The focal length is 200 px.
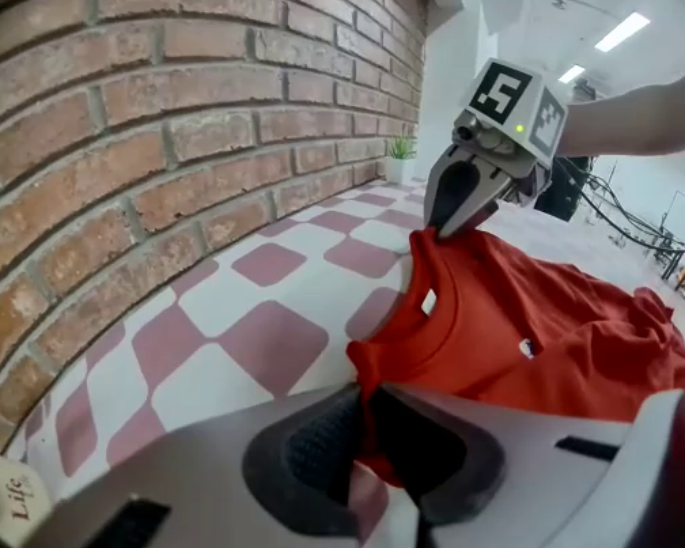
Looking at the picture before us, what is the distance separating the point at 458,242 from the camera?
0.687 feet

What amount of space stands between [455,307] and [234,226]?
29.6 centimetres

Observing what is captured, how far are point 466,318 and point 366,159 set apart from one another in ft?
1.566

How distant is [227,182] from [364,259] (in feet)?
0.680

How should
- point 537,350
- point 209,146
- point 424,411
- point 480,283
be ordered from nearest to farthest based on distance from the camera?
point 424,411
point 537,350
point 480,283
point 209,146

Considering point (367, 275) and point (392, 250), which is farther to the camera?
point (392, 250)

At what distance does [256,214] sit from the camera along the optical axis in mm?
303

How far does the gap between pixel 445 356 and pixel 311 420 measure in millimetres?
109

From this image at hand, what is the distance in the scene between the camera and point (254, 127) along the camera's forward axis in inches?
9.63

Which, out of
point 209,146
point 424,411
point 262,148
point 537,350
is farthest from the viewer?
point 262,148

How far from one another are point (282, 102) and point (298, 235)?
0.681 ft

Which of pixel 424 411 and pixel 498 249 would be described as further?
pixel 498 249

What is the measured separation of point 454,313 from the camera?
154mm

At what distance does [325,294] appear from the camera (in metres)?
0.200

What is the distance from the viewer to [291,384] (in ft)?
0.429

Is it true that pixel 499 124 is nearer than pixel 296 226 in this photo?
Yes

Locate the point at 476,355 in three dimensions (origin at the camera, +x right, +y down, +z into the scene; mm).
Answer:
(102, 63, 132)

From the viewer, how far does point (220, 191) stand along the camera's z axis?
244 millimetres

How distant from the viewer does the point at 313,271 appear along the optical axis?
0.754ft

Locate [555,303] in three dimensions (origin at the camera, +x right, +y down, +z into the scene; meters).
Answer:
(0.225, 0.030, 0.152)

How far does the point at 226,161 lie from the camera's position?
9.24 inches

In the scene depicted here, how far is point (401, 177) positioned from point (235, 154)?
41.4 cm

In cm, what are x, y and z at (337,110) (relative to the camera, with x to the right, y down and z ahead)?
(-1.6, -32.2, 35.1)
